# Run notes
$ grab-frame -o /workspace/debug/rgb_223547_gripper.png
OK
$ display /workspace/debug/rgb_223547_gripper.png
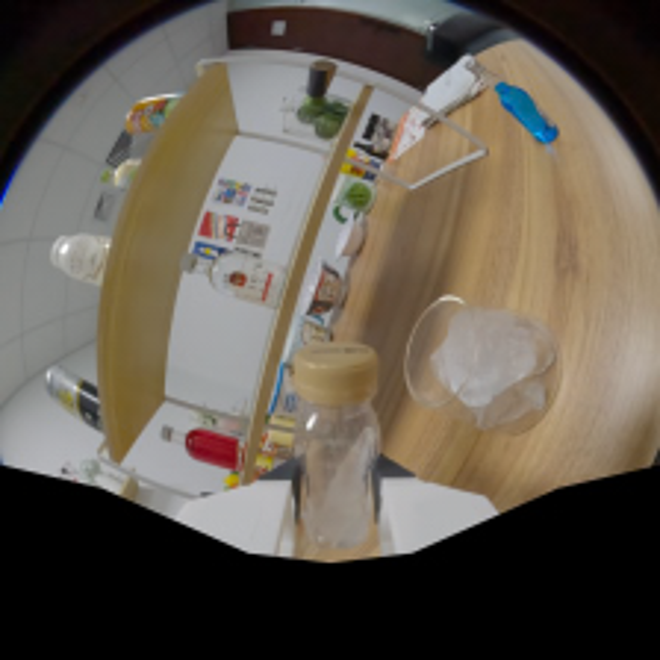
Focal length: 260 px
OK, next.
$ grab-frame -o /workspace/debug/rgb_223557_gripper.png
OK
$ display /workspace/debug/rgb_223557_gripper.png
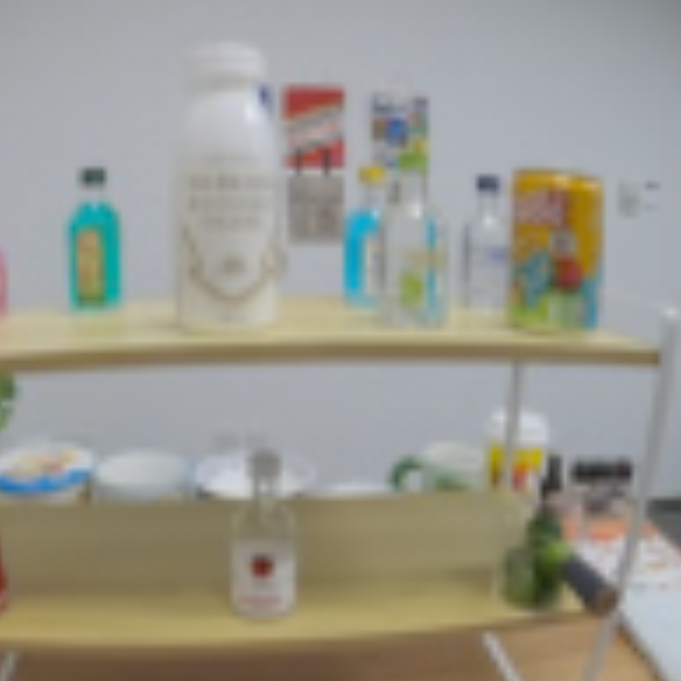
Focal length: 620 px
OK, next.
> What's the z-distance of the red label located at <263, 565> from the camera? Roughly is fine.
Roughly 32 cm.
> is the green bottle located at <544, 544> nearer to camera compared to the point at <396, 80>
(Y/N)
Y.
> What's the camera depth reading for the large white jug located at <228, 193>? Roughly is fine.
That's 29 cm.
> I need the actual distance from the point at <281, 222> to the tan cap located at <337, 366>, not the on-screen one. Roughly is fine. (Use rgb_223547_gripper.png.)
It comes to 199 cm.
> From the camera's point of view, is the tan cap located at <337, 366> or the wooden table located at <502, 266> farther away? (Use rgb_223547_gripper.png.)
The wooden table.
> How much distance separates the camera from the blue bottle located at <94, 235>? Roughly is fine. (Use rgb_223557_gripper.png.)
The blue bottle located at <94, 235> sits about 38 cm away.
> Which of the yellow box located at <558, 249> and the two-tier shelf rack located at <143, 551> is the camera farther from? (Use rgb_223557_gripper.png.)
That would be the two-tier shelf rack.
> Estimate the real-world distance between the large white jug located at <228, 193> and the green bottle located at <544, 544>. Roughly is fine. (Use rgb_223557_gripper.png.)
27 cm
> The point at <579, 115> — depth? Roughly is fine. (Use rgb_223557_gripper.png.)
The camera is 218 cm from the point at <579, 115>.
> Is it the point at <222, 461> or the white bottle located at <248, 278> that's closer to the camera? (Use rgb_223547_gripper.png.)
The nearer one is the white bottle located at <248, 278>.
